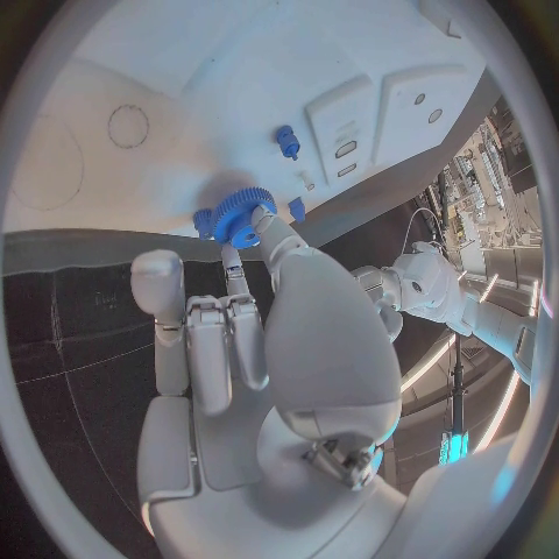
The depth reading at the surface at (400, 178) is 0.24 meters.
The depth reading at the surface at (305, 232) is 0.37 meters.
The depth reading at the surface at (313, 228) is 0.37 meters.
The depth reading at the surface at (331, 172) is 0.15 meters.
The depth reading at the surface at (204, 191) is 0.12 meters.
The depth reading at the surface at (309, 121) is 0.09 meters.
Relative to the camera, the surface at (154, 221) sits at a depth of 0.12 meters.
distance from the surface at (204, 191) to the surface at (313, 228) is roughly 0.30 meters
